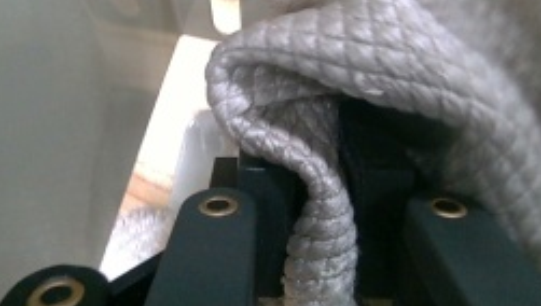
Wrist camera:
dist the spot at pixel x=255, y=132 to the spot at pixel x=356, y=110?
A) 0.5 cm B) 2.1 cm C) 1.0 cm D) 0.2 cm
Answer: B
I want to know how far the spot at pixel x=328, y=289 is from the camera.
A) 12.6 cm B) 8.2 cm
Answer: B
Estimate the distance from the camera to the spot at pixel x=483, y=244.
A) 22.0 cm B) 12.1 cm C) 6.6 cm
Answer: C
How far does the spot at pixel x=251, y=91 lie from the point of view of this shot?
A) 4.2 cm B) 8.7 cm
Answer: B
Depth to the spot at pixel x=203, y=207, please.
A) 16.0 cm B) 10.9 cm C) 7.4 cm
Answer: C
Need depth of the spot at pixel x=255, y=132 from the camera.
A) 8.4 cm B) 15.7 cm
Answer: A
